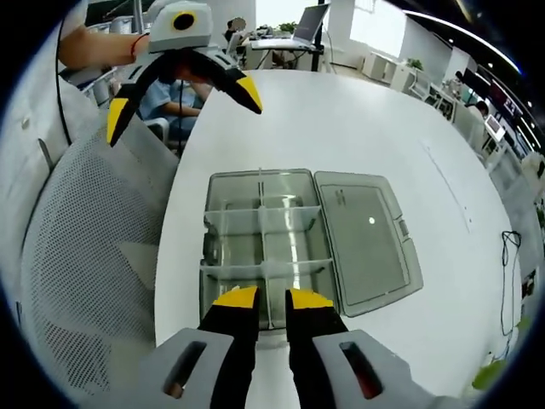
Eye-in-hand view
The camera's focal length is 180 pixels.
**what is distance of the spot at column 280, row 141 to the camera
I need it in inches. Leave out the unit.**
11.6

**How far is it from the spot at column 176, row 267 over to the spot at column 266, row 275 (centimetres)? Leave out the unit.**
10.5

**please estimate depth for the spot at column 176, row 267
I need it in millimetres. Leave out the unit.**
179

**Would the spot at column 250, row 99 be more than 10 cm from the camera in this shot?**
Yes

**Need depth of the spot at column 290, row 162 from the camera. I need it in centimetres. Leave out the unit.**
26.9

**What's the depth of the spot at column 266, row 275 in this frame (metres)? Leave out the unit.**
0.170

